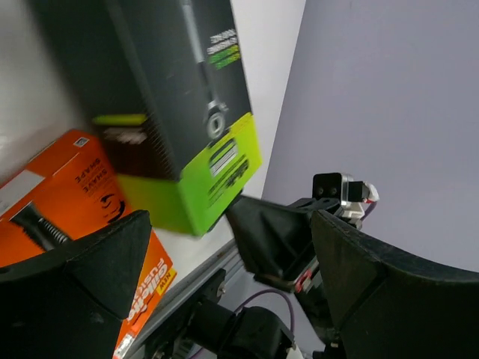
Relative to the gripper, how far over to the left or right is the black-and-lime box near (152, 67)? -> left by 35 millimeters
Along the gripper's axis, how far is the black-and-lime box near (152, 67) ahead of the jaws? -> 45 millimeters
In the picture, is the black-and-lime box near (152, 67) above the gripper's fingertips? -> yes
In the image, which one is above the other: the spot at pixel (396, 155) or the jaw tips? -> the spot at pixel (396, 155)
